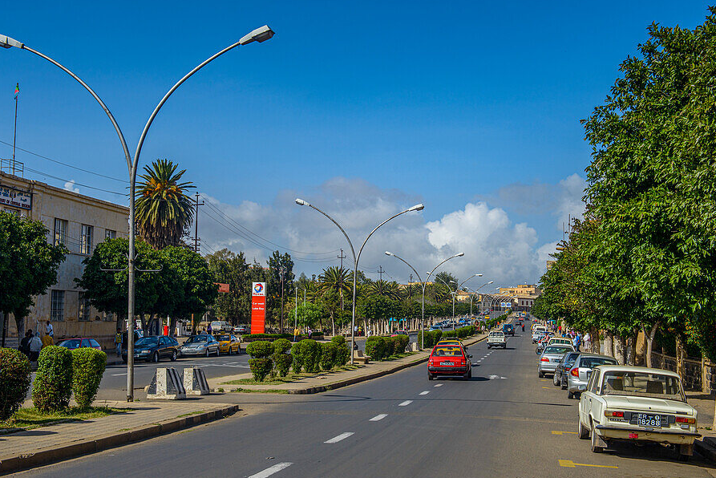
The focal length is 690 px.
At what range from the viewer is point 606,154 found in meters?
15.1

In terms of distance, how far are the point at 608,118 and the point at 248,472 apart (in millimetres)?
11576

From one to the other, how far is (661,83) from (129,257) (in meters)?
13.6

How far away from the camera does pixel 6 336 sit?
44.0 m

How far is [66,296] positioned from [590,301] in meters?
38.8

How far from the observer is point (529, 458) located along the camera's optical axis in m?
11.3

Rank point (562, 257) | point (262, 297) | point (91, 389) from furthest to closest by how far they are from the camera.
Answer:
point (262, 297) → point (562, 257) → point (91, 389)

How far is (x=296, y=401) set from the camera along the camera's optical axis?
20471mm

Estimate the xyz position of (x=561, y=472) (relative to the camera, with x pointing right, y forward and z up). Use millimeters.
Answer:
(2943, 10008, -3378)

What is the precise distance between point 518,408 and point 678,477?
9.63m

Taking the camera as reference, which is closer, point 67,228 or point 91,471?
point 91,471

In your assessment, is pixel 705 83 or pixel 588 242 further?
pixel 588 242

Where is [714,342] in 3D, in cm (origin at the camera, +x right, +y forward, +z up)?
(1131, 2197, -329)

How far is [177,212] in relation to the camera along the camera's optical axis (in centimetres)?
6597

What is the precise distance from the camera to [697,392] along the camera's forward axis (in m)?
25.6

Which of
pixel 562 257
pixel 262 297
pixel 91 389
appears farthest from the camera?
pixel 262 297

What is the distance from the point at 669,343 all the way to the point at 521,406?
12.7 meters

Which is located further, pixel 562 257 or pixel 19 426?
pixel 562 257

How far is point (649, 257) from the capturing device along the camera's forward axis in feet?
41.1

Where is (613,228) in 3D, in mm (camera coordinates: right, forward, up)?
(5234, 14168, 205)

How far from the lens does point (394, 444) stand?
12.2 metres

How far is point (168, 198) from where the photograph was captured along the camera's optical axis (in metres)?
65.9

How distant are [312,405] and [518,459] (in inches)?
360
